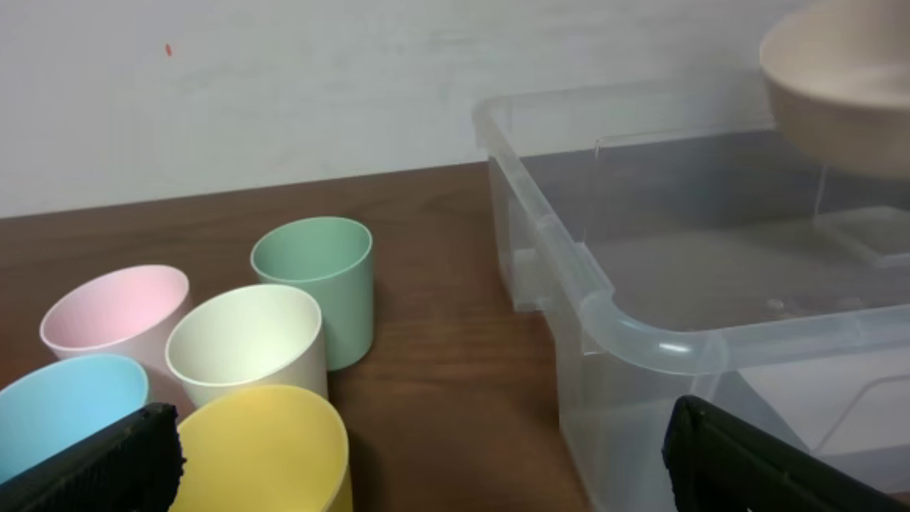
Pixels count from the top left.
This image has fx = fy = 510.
the yellow cup at (263, 439) observed depth:
23 centimetres
side shift to align with the yellow cup at (263, 439):
Left: 7 centimetres
wrist frame vert delta from the gripper axis to the yellow cup at (263, 439):
Down: 10 centimetres
